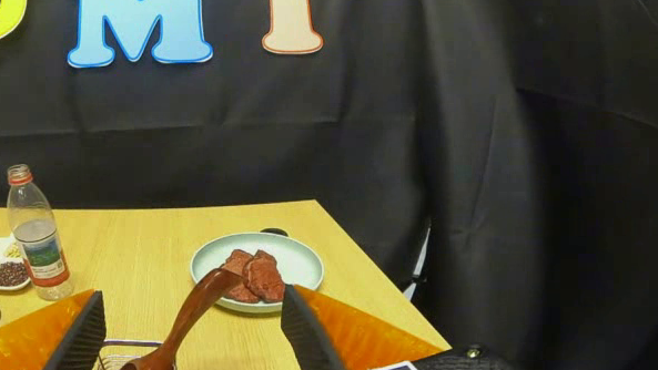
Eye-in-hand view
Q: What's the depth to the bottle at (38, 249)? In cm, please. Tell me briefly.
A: Depth: 33.6 cm.
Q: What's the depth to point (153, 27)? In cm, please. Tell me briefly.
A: Depth: 72.3 cm.
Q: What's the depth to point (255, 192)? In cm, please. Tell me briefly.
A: Depth: 97.0 cm.
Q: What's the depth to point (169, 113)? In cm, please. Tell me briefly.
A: Depth: 81.2 cm.
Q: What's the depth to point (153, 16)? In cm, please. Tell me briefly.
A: Depth: 71.3 cm.
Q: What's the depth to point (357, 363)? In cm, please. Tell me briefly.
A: Depth: 9.3 cm.
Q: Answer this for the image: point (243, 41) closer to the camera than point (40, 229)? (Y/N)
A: N.
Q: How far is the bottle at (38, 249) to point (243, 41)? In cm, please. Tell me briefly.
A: Estimated: 74.4 cm.
